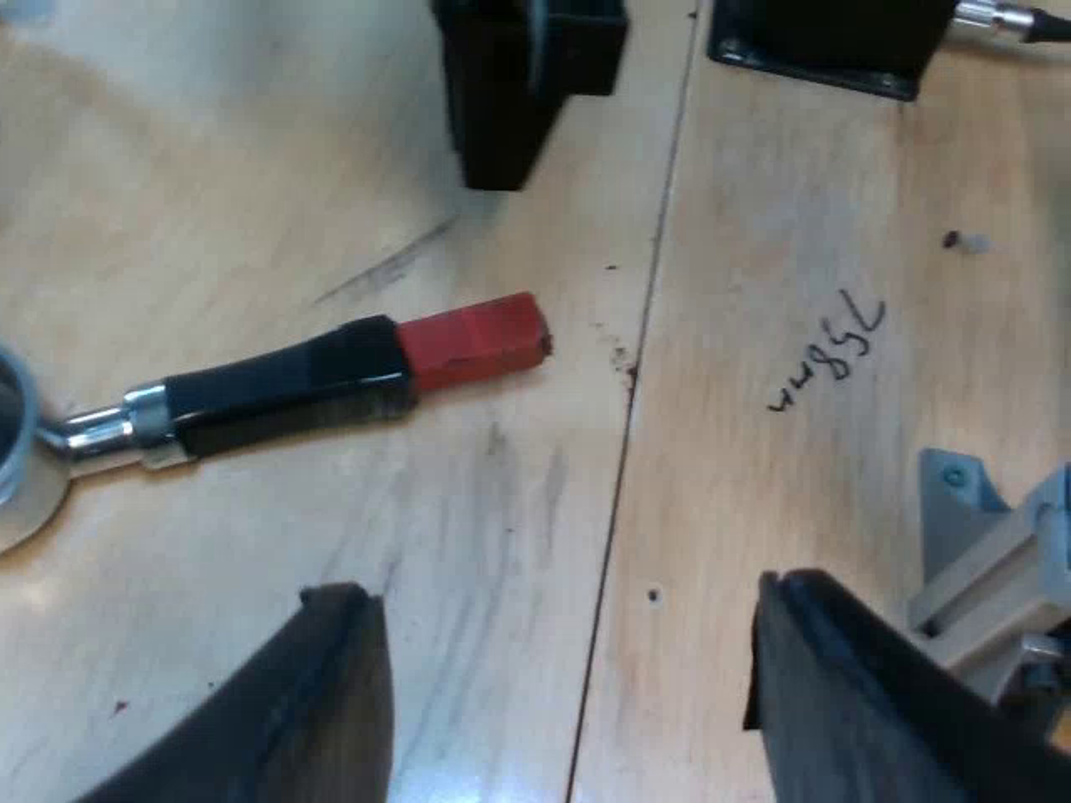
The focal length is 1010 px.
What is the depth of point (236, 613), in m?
0.297
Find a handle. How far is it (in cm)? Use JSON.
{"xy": [347, 375], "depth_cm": 31.3}
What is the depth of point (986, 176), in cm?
43.0
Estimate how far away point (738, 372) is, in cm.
36.2
